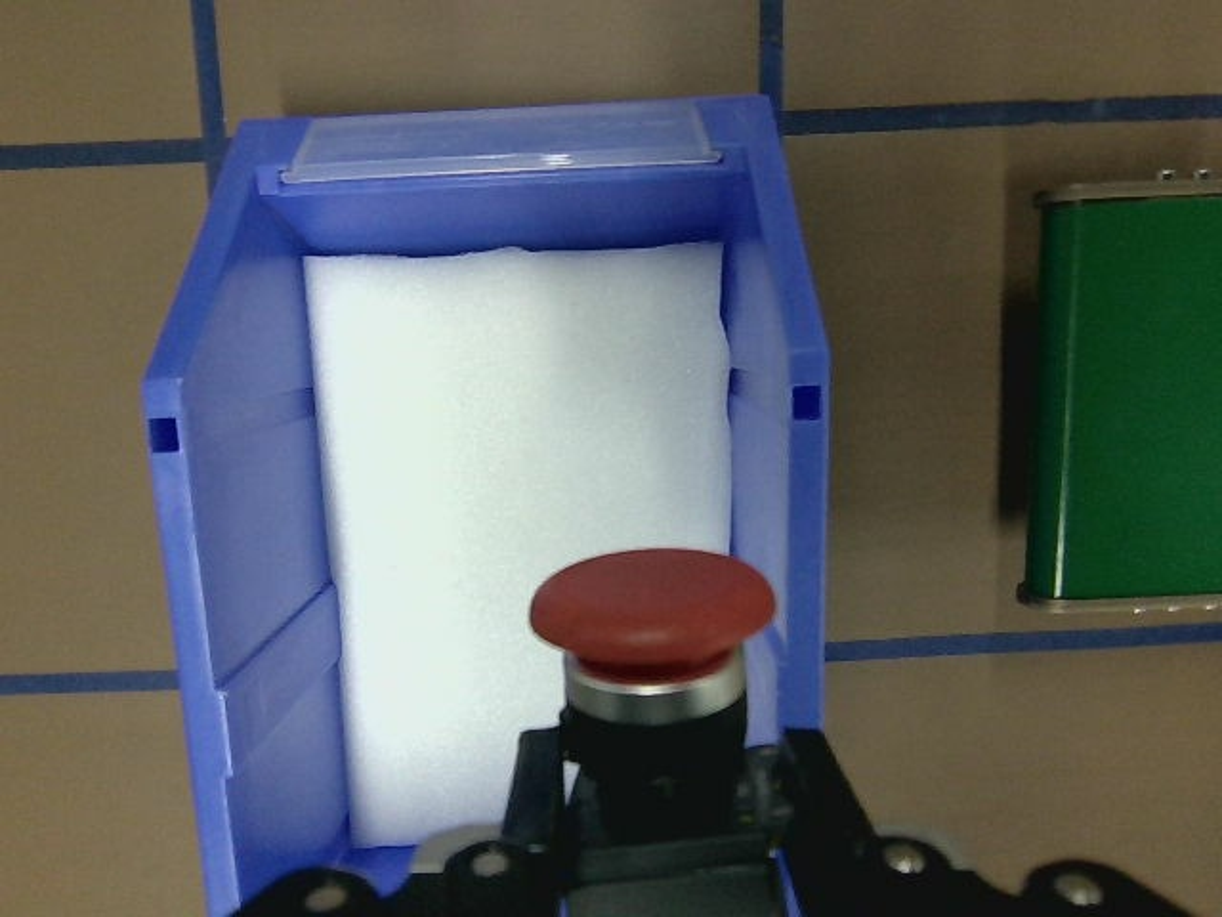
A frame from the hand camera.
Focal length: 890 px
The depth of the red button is 13.8 centimetres.
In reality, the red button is 4.0 centimetres wide.
